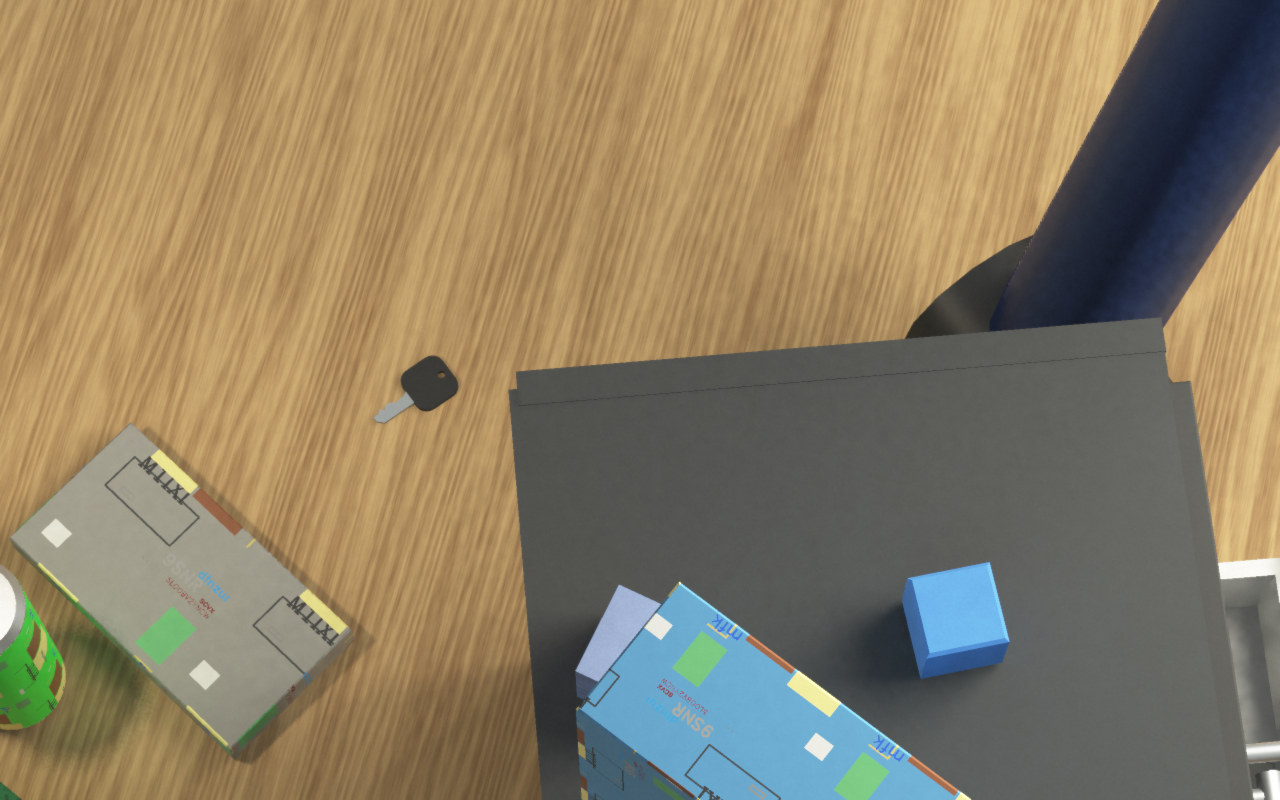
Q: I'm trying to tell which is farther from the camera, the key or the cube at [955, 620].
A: The key
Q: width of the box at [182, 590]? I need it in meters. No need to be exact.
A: 0.1 meters
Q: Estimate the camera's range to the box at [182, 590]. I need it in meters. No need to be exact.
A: 1.8 meters
